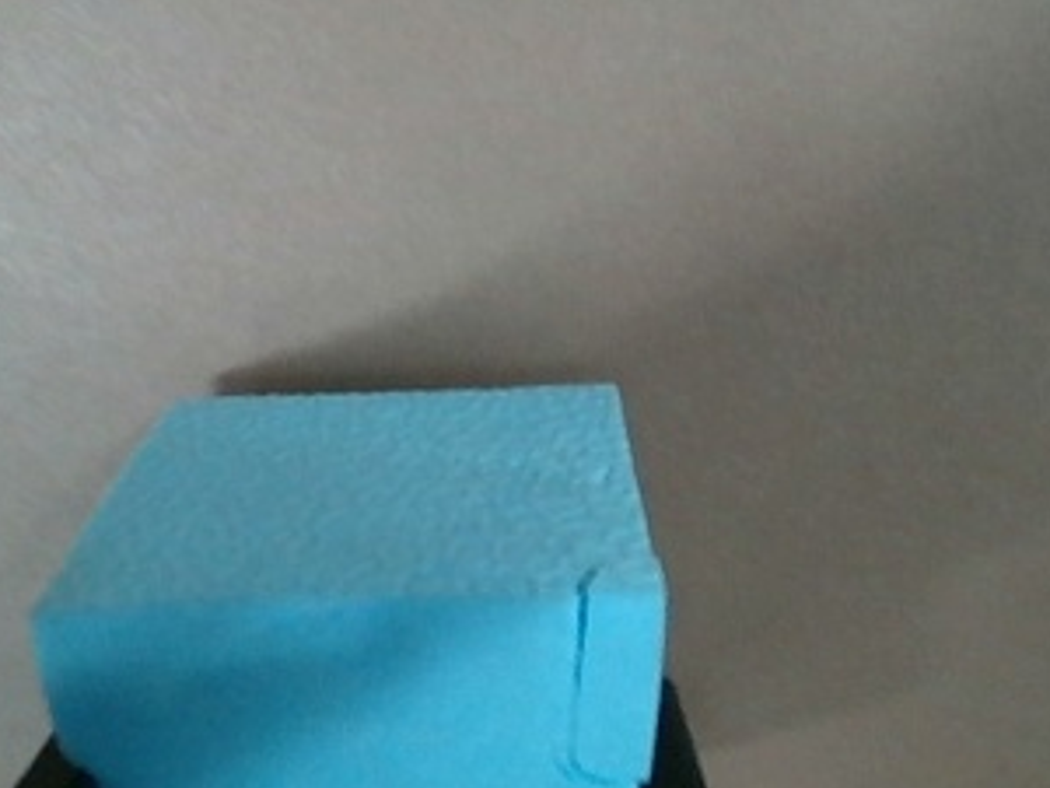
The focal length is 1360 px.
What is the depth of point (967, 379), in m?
0.182
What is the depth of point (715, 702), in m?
0.194
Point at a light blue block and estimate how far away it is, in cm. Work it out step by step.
Position in the image: (351, 632)
Edge pixels: (76, 757), (653, 736)
Span in pixels = sqrt((653 - 76)^2 + (757 - 736)^2) = 577 px
Actual span: about 5.6 cm
Depth = focal length * actual span / span in pixels = 1360 * 5.6 / 577 = 13.2 cm
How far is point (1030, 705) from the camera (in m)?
0.191
